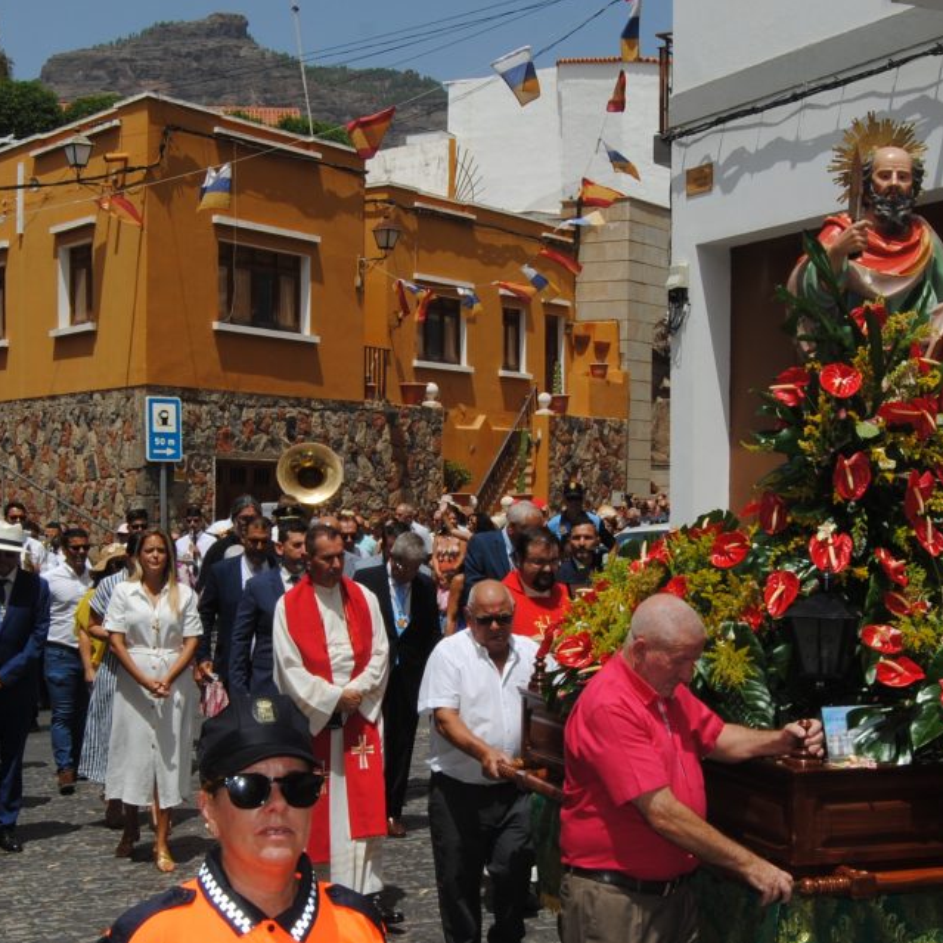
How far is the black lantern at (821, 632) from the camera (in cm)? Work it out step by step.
Edges: (821, 591), (821, 684)
Actual span: about 29.5 cm
Span in the image = 684 - 591 = 93 px
Focal length: about 1500 px
Distance from the camera = focal length * actual span / span in the image = 1500 * 29.5 / 93 = 475.8 cm
